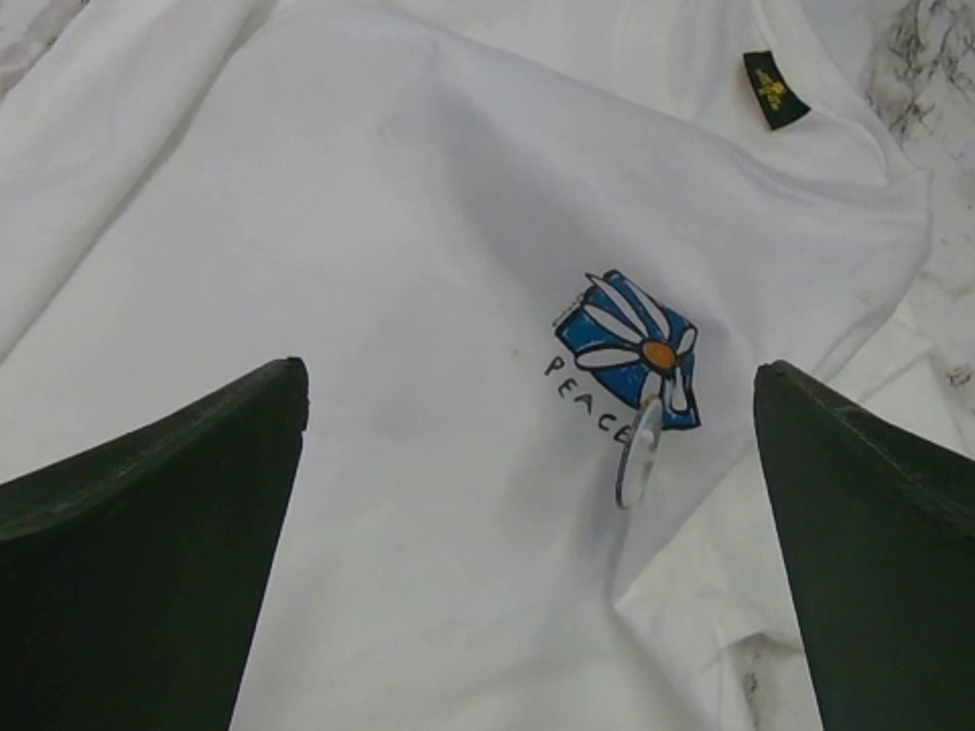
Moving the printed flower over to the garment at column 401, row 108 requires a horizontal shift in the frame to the left.
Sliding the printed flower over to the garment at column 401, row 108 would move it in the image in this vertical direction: up.
